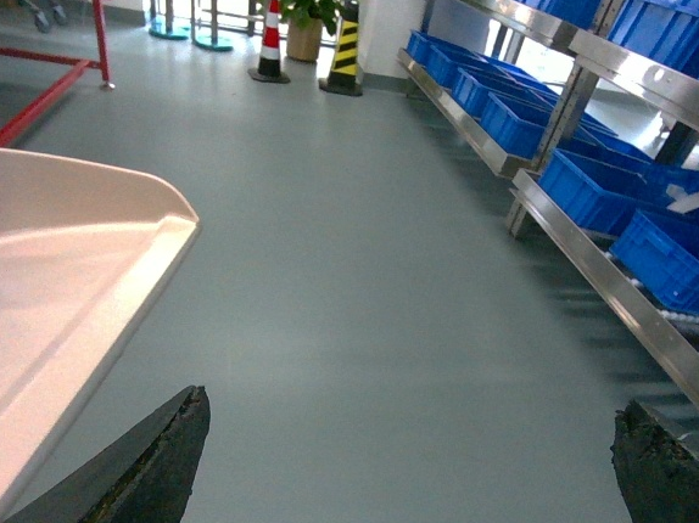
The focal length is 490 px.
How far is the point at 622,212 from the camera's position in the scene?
1.768 meters

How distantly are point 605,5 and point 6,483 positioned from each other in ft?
7.569

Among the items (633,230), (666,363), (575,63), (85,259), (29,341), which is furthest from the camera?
(575,63)

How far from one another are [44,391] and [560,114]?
7.529ft

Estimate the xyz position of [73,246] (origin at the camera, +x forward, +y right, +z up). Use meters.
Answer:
(0.279, -0.156, 0.008)

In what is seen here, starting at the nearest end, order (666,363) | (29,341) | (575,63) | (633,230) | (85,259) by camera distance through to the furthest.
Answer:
(29,341) → (85,259) → (666,363) → (633,230) → (575,63)

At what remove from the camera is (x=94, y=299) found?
242mm

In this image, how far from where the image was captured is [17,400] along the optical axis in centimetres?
17.7

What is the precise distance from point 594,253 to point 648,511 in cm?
178.1

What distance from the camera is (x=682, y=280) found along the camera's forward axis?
1463 mm

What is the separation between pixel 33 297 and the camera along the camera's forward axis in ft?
0.797

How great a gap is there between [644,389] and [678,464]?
1958mm

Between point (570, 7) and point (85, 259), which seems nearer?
point (85, 259)

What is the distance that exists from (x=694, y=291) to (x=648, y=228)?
0.256 meters

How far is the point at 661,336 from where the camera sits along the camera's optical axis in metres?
1.382

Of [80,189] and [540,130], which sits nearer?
[80,189]

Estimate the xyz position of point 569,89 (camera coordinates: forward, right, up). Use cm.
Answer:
(204.2, 91.6, 71.9)

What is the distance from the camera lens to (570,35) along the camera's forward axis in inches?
76.94

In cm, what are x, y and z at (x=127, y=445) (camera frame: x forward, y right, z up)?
(7.9, -3.6, -3.0)

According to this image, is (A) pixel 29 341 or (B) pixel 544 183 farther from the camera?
(B) pixel 544 183

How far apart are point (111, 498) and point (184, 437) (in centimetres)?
1.9

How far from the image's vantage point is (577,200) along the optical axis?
1812mm

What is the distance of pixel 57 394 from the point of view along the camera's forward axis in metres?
0.182
